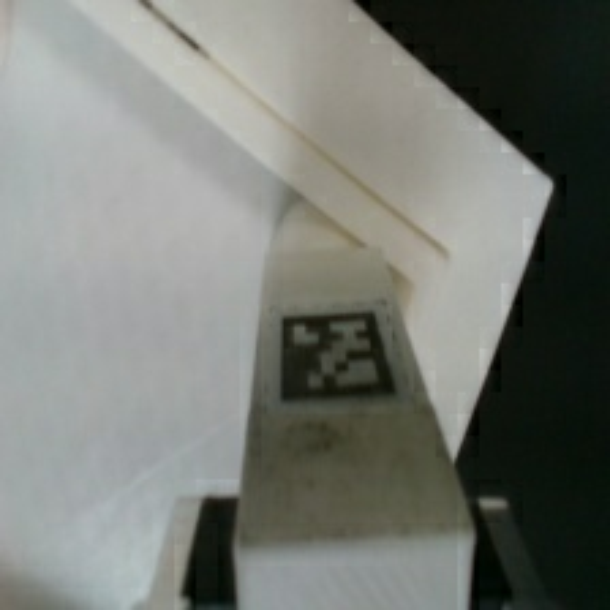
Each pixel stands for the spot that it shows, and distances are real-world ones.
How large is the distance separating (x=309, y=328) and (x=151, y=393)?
8.6cm

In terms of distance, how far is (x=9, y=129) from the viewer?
0.421 feet

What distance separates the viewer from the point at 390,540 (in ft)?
0.183

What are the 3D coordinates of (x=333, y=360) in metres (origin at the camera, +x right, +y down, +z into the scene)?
(0.004, 0.006, 0.078)

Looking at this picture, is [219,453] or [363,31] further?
[219,453]

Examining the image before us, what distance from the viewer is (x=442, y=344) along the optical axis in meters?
0.121

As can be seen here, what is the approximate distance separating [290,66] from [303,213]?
0.097ft

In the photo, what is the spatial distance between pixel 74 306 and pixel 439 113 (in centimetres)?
11.7

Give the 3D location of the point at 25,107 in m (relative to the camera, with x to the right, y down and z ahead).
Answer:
(-0.084, -0.032, 0.127)

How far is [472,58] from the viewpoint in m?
0.130

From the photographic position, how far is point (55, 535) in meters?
0.160

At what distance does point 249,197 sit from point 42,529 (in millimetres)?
106

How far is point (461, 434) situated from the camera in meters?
0.128

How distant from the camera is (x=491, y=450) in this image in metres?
0.161

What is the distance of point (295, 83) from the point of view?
0.105 metres

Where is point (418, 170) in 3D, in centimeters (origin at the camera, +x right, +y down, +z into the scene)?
(2.8, -1.9, 11.1)

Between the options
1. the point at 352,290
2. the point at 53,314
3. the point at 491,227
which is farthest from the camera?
the point at 53,314

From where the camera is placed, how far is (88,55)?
0.125 meters

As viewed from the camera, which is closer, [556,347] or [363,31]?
[363,31]

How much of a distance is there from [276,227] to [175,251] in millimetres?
33

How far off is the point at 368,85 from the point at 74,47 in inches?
3.34

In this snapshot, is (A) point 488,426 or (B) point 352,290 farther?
(A) point 488,426

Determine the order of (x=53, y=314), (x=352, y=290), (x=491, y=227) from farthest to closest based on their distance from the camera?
1. (x=53, y=314)
2. (x=491, y=227)
3. (x=352, y=290)
